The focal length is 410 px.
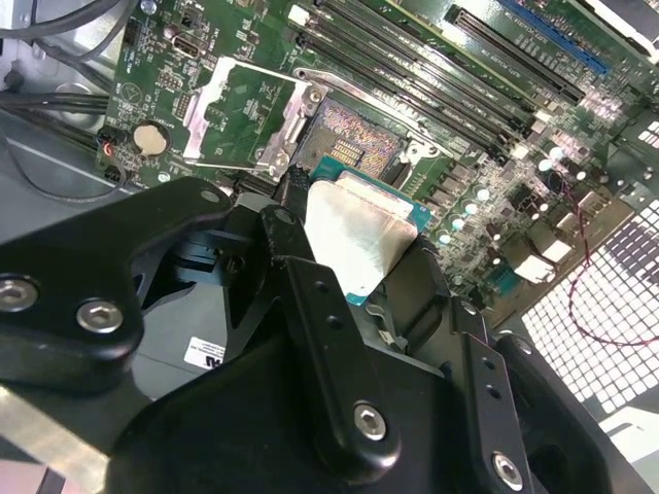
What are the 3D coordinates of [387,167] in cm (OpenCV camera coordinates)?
(3.9, -5.0, 26.4)

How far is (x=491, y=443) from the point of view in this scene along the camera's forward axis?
0.071 meters

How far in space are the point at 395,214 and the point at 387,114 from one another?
4.90 inches

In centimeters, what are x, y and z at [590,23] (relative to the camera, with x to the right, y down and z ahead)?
(10.3, -8.7, 15.8)

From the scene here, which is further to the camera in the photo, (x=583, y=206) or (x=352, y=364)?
(x=583, y=206)

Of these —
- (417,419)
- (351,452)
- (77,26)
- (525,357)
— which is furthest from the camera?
(77,26)

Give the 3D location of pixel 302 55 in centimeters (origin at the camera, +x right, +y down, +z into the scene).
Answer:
(-1.4, -10.7, 23.0)

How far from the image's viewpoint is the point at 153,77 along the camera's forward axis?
23.8 cm

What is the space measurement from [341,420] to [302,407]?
0.010 meters

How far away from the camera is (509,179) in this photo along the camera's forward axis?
0.270 metres

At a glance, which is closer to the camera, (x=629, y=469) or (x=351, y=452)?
(x=351, y=452)

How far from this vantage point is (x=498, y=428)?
0.075m

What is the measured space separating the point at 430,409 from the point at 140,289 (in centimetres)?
6.4

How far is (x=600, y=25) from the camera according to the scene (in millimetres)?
156

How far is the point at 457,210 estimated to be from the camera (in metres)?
0.285

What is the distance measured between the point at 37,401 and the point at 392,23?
0.226 meters

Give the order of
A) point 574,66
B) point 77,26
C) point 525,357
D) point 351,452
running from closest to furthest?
point 351,452
point 525,357
point 77,26
point 574,66

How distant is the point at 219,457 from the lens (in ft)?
0.179

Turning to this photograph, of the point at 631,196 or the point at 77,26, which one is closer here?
the point at 77,26

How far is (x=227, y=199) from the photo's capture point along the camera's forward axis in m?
0.106

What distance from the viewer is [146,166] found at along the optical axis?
270 mm

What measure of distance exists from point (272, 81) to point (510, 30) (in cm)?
13.5

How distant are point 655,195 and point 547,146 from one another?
0.215 ft
